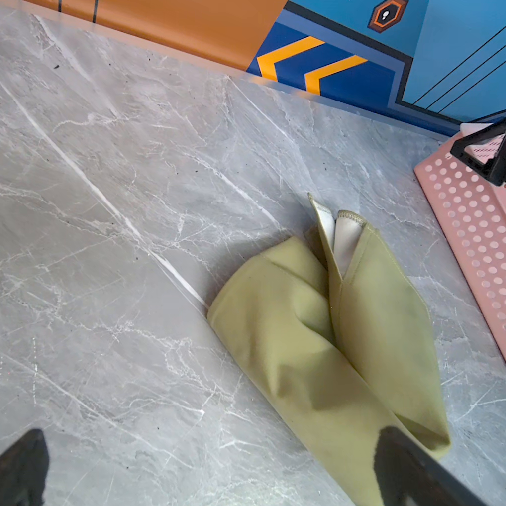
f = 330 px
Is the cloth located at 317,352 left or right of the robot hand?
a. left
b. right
b. right
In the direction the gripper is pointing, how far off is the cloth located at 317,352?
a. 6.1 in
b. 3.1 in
a. 6.1 in
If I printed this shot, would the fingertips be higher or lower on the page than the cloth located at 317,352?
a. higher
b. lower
b. lower
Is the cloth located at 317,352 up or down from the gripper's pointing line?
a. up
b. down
b. down
